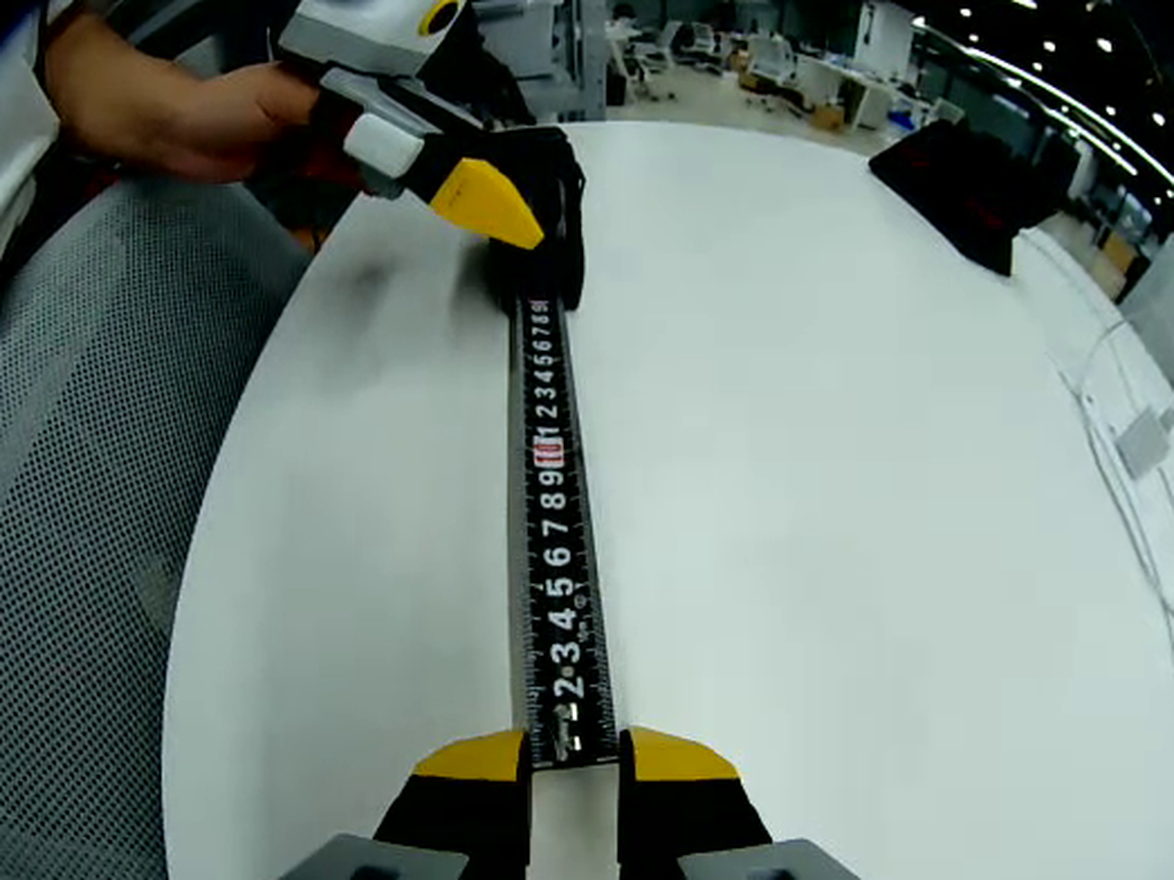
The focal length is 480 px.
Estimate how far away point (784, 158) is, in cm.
36.2
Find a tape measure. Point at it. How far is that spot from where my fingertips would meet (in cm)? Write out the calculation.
Where the fingertips would meet: at (591, 709), depth ~ 12.5 cm
Tape measure: at (553, 557), depth ~ 14.9 cm
Ahead = object depth - fingertip depth = 14.9 - 12.5 = 2.4 cm
Right of the fingertips ~ -1.2 cm
Down from the fingertips ~ -4.1 cm
Distance = sqrt(ahead**2 + right**2 + down**2) = sqrt(2.4**2 + (-1.2)**2 + (-4.1)**2) = 4.9 cm
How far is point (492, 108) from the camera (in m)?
0.78
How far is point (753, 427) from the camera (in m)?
0.18
